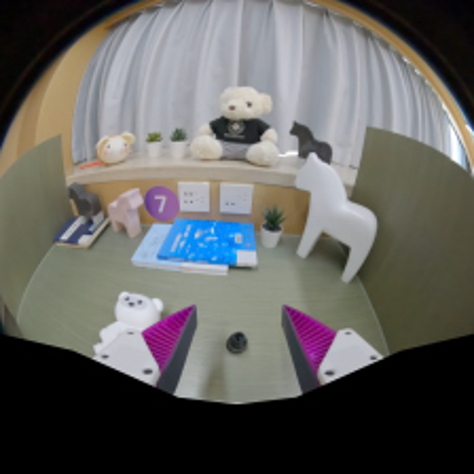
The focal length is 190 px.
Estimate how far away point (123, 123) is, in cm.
67.4
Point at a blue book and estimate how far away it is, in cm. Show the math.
Location: (233, 244)
Endpoints: (167, 238), (255, 245)
Size in the image = √((255 - 167)² + (245 - 238)²) = 88 px
True size ≈ 23.0 cm
Depth = focal length · true size / size in the image = 190 · 23.0 / 88 = 49.7 cm
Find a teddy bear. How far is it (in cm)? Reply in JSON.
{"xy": [240, 134], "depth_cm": 46.6}
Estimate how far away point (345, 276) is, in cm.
40.3
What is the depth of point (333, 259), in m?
0.480
